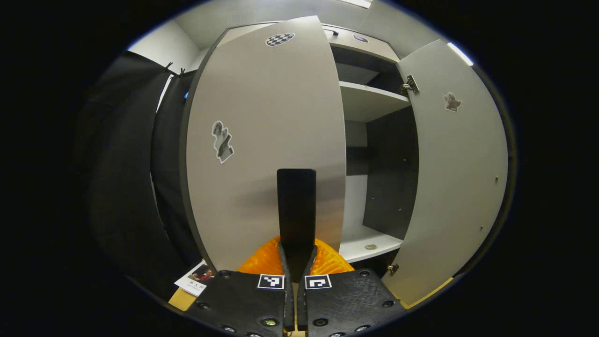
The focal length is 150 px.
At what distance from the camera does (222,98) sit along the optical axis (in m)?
0.163

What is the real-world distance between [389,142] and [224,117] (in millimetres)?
443

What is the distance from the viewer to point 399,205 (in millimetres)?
350

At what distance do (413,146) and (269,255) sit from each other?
394 millimetres

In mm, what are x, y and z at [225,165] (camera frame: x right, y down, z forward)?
(-92, -6, 171)

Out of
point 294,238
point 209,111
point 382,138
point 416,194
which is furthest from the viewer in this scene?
point 382,138

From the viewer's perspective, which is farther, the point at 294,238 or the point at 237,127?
the point at 237,127

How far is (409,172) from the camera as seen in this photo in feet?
1.035

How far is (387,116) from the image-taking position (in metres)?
0.384

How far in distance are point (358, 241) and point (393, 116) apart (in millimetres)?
426

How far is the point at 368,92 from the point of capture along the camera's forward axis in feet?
0.842

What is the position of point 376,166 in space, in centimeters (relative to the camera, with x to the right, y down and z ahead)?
(27.5, -1.6, 47.6)

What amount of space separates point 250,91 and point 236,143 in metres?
0.083

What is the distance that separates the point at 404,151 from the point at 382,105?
0.152 metres

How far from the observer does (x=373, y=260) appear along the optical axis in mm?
400

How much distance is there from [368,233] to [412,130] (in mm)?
379

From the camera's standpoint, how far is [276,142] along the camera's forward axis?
0.171 meters

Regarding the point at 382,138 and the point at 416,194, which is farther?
the point at 382,138

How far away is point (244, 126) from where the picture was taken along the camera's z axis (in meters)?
0.168

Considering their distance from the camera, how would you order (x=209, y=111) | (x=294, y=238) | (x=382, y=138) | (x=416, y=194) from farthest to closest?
1. (x=382, y=138)
2. (x=416, y=194)
3. (x=209, y=111)
4. (x=294, y=238)

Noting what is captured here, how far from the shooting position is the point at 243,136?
169mm

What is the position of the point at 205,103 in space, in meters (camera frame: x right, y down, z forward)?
(-0.132, -0.107, 0.162)

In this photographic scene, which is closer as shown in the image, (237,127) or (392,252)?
(237,127)
